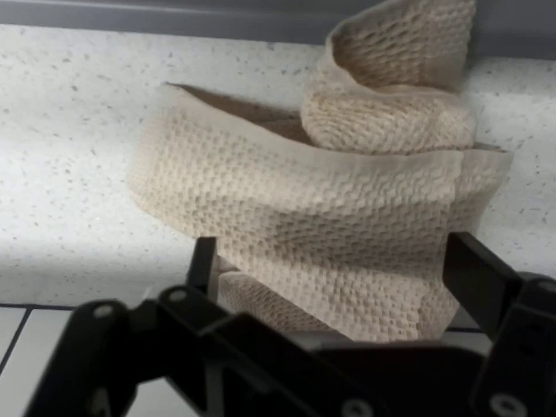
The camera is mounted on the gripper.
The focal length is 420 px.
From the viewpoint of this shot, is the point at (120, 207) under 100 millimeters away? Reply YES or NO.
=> NO
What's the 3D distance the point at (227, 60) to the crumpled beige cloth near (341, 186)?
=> 76 millimeters
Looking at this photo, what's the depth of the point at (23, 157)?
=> 227 millimeters
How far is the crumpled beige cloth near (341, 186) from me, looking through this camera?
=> 175 millimeters
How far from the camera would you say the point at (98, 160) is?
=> 228 millimeters
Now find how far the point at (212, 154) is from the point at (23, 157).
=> 120 millimeters
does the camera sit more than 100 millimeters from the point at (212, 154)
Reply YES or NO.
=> YES
